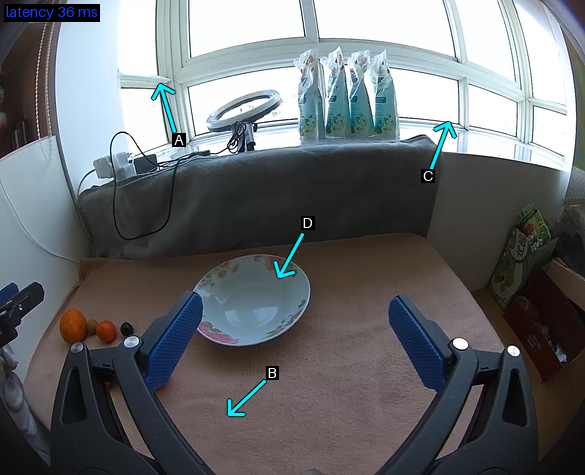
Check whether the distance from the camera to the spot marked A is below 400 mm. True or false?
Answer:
false
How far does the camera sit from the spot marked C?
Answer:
970 mm
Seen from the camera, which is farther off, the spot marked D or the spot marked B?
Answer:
the spot marked D
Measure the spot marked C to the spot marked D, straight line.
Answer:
1307 mm
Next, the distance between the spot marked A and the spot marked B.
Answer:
1235 mm
